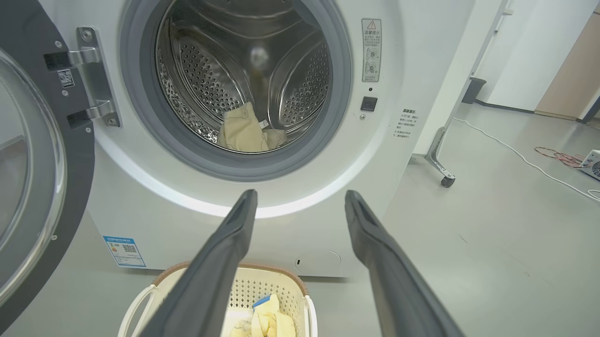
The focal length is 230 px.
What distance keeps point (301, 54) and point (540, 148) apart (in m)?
2.451

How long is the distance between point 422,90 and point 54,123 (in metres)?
0.496

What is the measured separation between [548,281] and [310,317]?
900 mm

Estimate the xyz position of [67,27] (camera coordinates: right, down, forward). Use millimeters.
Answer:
(-308, -205, 279)

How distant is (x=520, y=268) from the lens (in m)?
0.767

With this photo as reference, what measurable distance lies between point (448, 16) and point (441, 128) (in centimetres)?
106.2

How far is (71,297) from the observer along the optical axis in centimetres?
49.6

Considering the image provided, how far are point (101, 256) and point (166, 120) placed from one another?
0.471 meters

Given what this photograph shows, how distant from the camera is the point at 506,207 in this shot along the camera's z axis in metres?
1.075

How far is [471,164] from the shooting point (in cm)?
143.8

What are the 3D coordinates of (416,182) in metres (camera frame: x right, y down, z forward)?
(0.602, 0.010, 1.176)

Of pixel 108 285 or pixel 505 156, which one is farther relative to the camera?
pixel 505 156

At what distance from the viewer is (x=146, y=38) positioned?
1.034 feet

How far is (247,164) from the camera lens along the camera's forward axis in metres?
0.438

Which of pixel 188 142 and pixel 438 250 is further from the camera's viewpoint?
pixel 438 250

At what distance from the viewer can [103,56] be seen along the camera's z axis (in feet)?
1.011

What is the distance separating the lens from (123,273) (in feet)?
1.855

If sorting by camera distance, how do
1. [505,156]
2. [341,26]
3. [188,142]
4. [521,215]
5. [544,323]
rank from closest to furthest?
1. [341,26]
2. [188,142]
3. [544,323]
4. [521,215]
5. [505,156]

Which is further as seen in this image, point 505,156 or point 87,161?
point 505,156

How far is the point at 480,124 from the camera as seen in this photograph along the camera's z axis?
7.562 feet

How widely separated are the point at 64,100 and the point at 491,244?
124.2 cm

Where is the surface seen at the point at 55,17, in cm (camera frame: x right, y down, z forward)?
(-31.3, -21.1, 26.6)

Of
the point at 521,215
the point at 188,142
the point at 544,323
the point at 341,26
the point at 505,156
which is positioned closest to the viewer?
the point at 341,26
